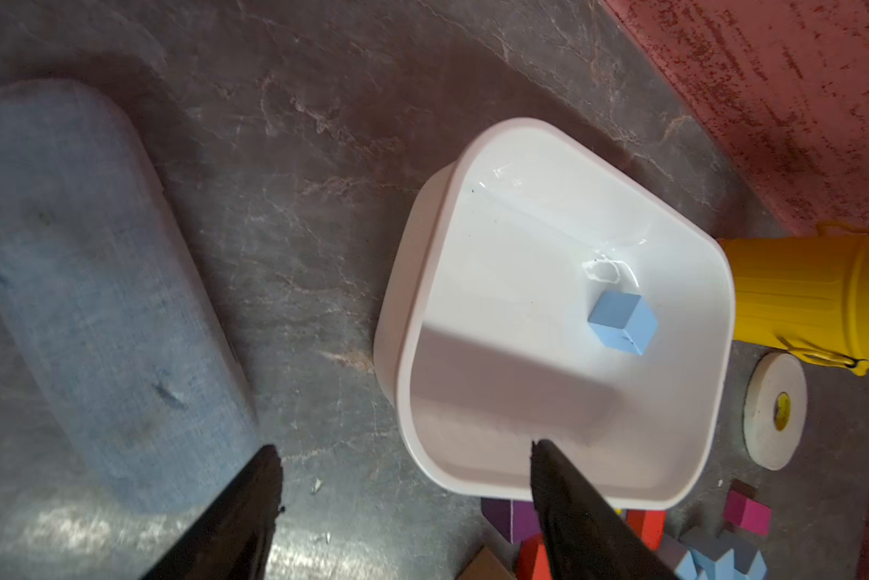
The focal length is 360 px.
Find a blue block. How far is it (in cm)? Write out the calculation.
Pixel: (623, 321)
Opposite edges: (610, 347), (637, 295)
Size in pixels = sqrt((637 - 610)**2 + (347 - 295)**2) = 59 px
Real size ~ 4.2 cm
Distance from the camera = focal length * real size / size in pixels = 360 * 4.2 / 59 = 25.6 cm
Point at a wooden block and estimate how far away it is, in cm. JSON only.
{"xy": [748, 514], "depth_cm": 37.2}
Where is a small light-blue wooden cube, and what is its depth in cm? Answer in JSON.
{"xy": [751, 560], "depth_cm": 34.9}
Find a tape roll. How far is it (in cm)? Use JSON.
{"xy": [777, 390], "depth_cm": 40.0}
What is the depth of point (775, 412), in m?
0.42
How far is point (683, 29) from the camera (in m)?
0.30
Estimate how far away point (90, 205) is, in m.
0.12
